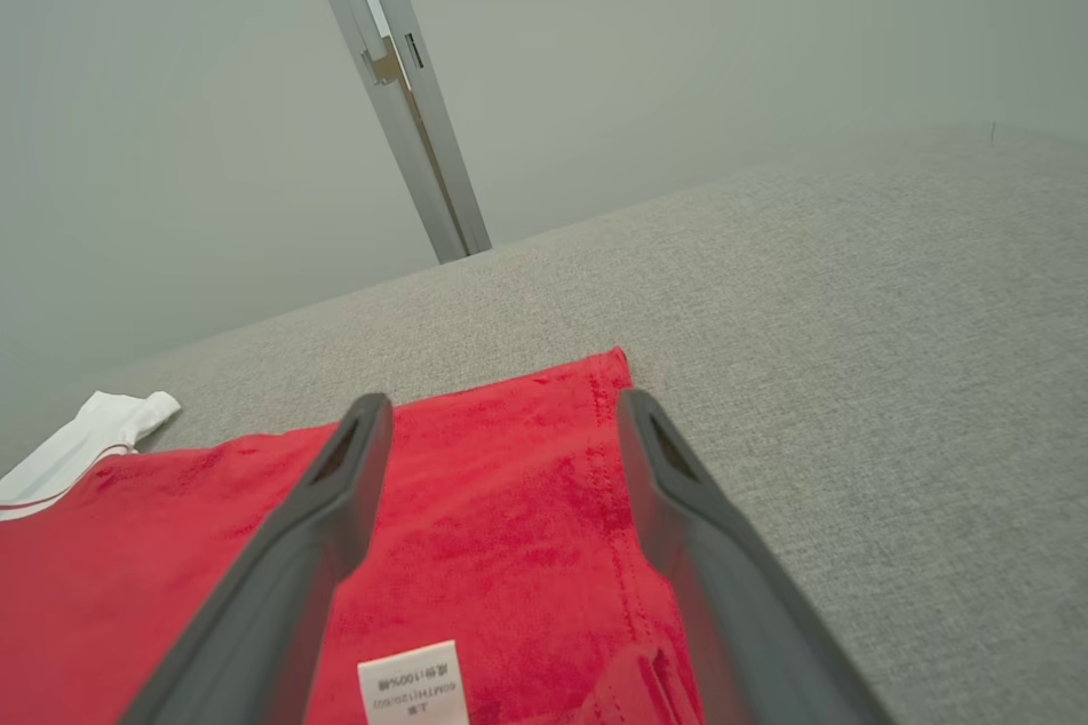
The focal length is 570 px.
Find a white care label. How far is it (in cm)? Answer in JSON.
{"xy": [410, 695], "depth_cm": 15.6}
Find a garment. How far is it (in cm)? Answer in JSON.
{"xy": [49, 598], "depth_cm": 25.3}
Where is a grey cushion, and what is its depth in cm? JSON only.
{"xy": [908, 312], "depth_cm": 23.5}
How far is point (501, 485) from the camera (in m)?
0.211
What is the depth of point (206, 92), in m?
0.628
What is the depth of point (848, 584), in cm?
16.2
